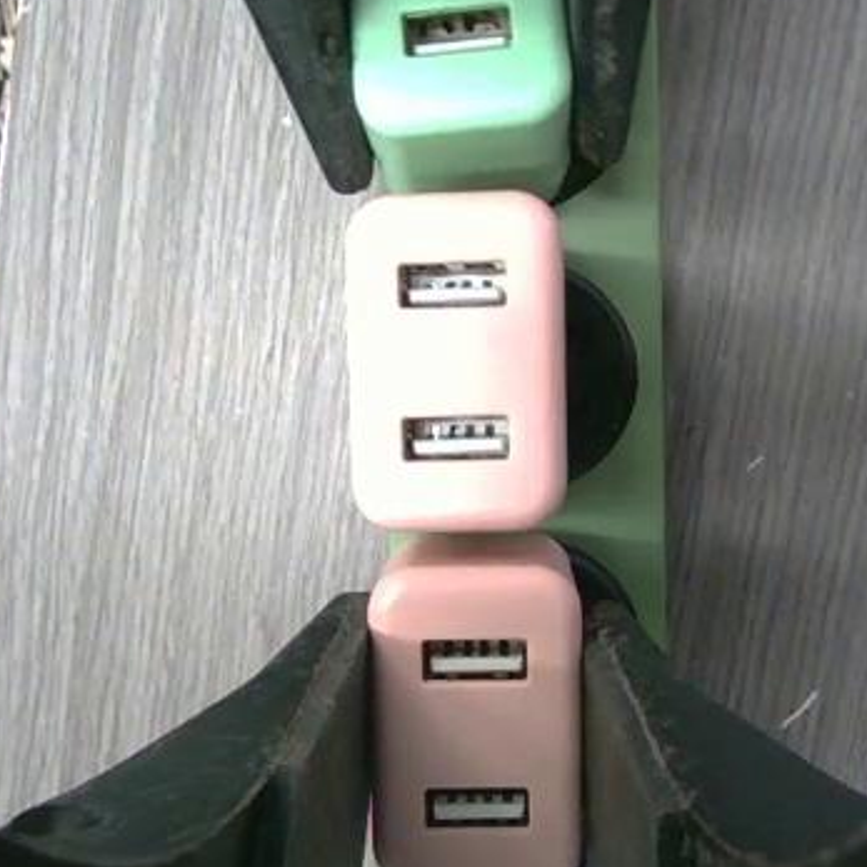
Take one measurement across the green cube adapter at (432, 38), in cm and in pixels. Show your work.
Actual span ≈ 2.4 cm
Opposite edges: (354, 42), (568, 33)
Span in pixels = √((568 - 354)² + (42 - 33)²) = 214 px
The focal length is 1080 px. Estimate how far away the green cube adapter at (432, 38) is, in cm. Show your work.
Distance from the camera = focal length · actual span / span in pixels = 1080 · 2.4 / 214 = 12.1 cm
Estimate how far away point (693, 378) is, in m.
0.204
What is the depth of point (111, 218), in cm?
21.4
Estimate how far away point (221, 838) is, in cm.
6.8
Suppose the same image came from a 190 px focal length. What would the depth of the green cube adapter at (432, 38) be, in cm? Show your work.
Distance from the camera = focal length · actual span / span in pixels = 190 · 2.4 / 214 = 2.1 cm
